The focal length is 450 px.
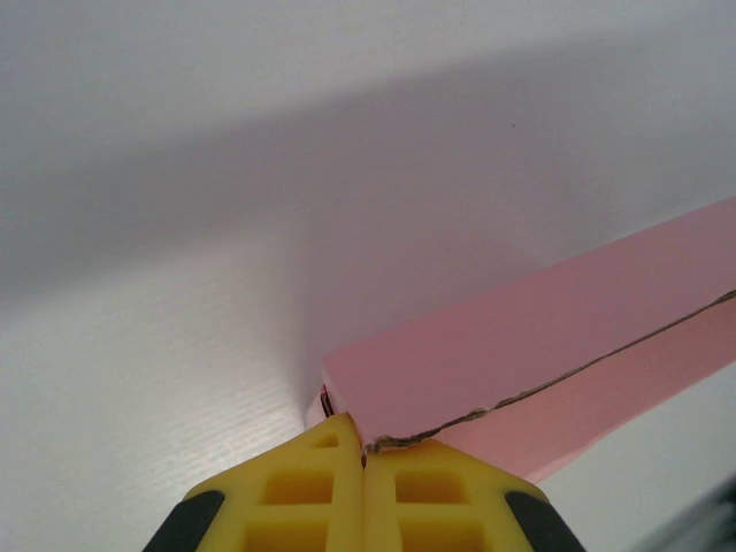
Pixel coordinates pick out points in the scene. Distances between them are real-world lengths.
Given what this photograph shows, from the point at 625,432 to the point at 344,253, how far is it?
0.205 meters

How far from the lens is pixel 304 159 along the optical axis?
18.3cm

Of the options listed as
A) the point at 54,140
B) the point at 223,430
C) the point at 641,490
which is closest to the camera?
the point at 54,140

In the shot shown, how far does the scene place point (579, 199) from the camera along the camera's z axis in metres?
0.233

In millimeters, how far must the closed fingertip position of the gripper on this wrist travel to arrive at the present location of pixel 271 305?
103

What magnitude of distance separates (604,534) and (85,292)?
307mm

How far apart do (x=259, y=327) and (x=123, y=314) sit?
0.165ft

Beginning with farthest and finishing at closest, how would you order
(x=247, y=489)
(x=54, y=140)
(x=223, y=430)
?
(x=223, y=430)
(x=54, y=140)
(x=247, y=489)

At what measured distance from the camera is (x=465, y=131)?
206mm

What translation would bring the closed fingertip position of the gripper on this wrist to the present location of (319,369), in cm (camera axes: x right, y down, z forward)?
(-2.1, 0.6, 10.2)

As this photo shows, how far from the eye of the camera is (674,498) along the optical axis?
0.938 feet

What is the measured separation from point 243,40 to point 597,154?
0.181m

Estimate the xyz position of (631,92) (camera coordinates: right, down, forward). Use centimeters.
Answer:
(14.2, -9.7, 23.7)

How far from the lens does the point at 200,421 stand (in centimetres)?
18.1

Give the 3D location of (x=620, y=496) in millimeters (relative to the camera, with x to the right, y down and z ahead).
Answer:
(155, 133, 270)

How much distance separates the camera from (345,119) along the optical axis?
187mm

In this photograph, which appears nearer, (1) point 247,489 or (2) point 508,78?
(1) point 247,489

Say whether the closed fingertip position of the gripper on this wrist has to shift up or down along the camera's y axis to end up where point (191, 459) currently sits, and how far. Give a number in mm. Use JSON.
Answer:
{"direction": "down", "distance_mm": 40}

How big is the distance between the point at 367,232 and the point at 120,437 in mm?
127

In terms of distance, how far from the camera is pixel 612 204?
241 millimetres

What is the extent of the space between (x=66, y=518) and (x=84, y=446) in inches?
1.10

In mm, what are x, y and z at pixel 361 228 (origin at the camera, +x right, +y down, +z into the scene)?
(-1, -21, 195)

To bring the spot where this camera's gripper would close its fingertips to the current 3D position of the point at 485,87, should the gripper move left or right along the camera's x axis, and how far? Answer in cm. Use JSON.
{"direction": "right", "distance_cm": 5.4}

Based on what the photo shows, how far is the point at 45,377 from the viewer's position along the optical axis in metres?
0.161

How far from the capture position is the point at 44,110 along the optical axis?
152 mm

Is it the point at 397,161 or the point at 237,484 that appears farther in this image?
the point at 397,161

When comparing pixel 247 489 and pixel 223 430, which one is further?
pixel 223 430
